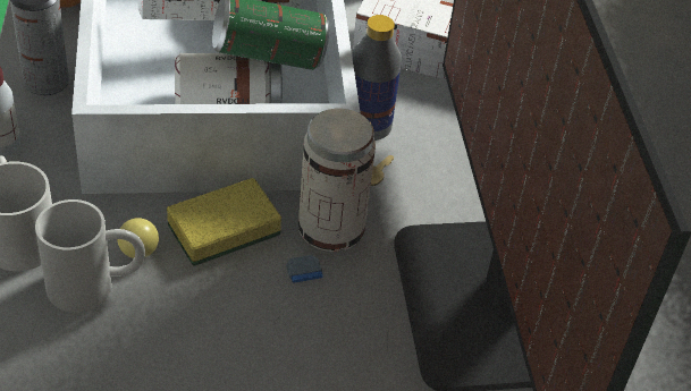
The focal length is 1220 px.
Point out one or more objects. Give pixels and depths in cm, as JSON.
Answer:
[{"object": "jar", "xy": [226, 79], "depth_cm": 140.1}, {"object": "can", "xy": [270, 32], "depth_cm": 136.5}, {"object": "monitor", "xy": [544, 209], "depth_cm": 105.4}]

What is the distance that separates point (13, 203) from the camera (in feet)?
4.26

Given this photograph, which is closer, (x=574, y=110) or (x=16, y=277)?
(x=574, y=110)

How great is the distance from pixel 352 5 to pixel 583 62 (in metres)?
0.72

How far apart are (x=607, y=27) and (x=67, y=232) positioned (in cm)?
78.7

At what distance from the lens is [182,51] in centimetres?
152.5

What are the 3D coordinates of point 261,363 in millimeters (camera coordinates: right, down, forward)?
(-84, 168, 1214)

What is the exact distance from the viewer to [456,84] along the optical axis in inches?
53.17

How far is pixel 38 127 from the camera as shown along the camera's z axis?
4.653ft

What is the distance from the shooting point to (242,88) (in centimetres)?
140.4

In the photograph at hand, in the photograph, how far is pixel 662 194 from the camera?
80.1cm

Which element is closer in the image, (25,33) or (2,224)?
(2,224)

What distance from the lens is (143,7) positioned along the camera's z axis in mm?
1442

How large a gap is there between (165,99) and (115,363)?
0.38 meters

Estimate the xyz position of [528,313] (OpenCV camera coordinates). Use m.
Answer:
(0.168, 0.109, 1.115)

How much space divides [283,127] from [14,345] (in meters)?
0.35

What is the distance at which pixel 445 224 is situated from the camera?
1347 millimetres
